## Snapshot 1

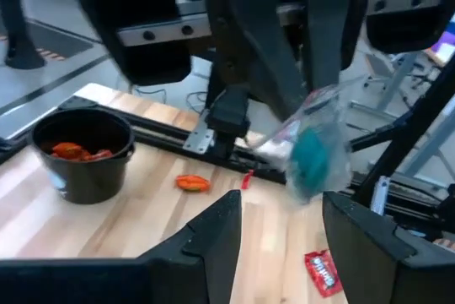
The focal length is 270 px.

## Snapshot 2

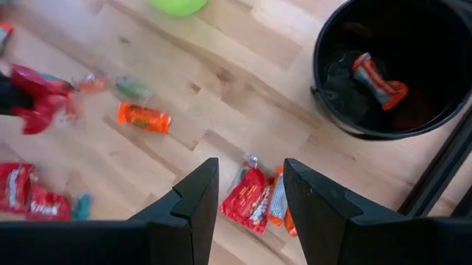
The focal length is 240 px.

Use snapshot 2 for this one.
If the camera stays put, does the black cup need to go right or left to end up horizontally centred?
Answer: left
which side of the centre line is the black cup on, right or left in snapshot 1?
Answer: left
